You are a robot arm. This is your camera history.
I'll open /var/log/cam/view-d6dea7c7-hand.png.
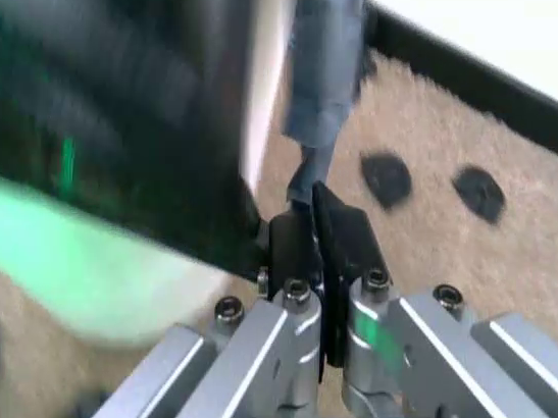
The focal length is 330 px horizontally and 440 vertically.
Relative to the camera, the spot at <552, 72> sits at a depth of 421 millimetres.
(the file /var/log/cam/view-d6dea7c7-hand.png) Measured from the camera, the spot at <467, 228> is 389 millimetres away.
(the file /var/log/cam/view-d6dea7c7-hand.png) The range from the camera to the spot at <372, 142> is 418 millimetres.
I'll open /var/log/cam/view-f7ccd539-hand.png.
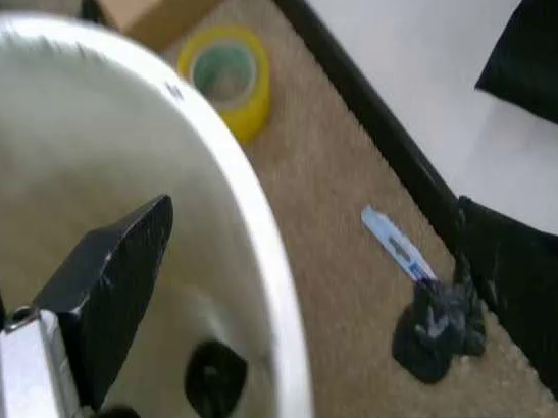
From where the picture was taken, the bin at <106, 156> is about 178 millimetres away.
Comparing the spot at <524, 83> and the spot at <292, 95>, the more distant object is the spot at <292, 95>.
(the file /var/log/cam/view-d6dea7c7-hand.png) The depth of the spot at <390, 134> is 429 millimetres.
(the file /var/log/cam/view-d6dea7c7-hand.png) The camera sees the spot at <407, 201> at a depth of 390 millimetres.
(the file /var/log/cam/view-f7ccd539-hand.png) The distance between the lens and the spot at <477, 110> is 296 millimetres.
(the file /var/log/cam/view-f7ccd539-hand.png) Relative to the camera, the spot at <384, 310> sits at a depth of 379 millimetres.
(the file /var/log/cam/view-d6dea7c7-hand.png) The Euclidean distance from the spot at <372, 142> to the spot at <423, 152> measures 69 millimetres.
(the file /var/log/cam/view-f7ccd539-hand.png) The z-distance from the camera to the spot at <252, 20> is 502 millimetres.
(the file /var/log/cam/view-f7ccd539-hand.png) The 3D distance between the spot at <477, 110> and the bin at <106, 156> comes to 299 millimetres.
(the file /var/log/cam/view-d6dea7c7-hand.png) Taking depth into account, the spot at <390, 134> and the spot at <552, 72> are 214 millimetres apart.
